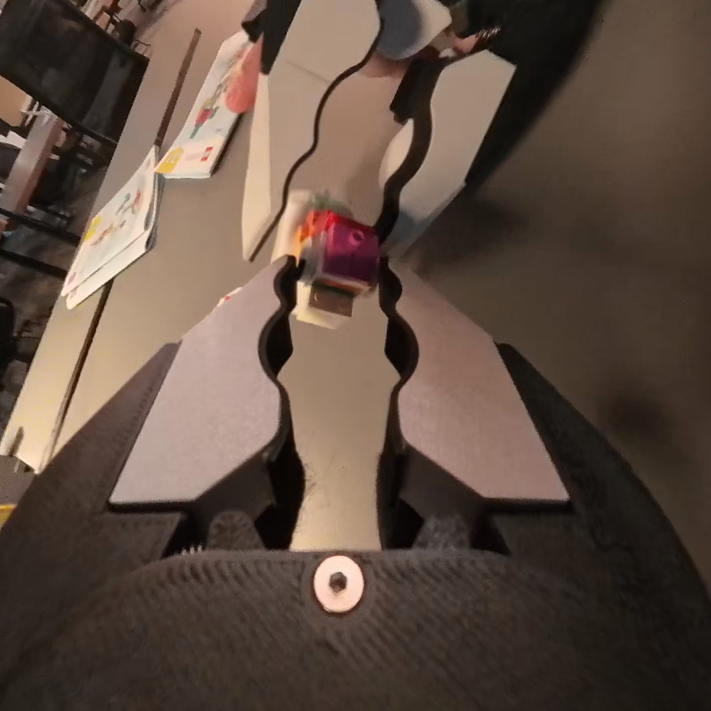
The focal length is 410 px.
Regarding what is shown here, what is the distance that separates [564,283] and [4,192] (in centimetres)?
282.3

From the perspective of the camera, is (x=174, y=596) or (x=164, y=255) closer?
(x=174, y=596)

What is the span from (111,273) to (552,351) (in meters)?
0.437

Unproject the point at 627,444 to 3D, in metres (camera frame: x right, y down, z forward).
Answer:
(0.081, 0.025, 0.131)

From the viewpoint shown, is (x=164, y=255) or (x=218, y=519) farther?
(x=164, y=255)

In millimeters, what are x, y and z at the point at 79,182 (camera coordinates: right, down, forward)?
(-2806, -1773, 3884)

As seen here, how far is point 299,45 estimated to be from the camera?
115mm

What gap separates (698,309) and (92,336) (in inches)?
19.13

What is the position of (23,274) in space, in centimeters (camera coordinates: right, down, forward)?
(-355.1, -89.9, 421.1)

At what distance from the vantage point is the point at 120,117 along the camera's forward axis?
1731 millimetres

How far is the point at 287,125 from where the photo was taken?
12.5 centimetres

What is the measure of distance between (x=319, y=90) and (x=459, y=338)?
92mm

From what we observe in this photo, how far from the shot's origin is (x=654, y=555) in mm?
62

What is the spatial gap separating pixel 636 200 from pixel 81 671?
180 millimetres

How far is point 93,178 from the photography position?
3.611 metres

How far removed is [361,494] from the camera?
7.19 inches

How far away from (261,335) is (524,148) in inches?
5.81

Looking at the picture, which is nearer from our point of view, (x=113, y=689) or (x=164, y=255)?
(x=113, y=689)

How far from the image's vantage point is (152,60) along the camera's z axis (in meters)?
0.581

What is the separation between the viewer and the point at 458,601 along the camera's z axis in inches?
2.11

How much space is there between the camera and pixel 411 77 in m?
0.153
